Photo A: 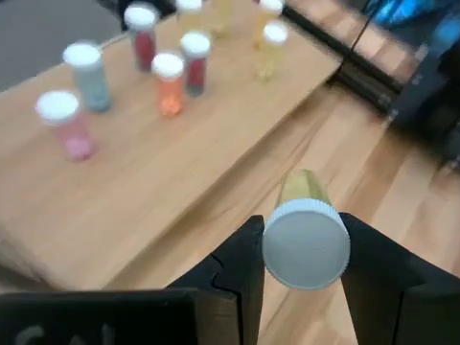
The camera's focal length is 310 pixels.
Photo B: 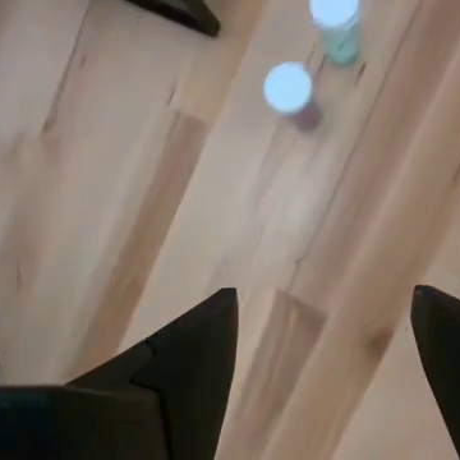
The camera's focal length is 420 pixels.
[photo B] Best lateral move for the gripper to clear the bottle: left.
